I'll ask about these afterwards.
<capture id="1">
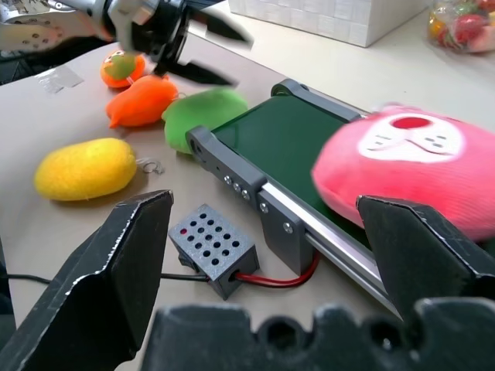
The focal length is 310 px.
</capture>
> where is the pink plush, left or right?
right
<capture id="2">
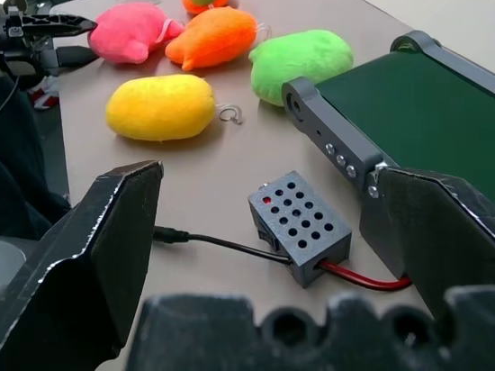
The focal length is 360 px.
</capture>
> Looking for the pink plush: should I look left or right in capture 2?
left
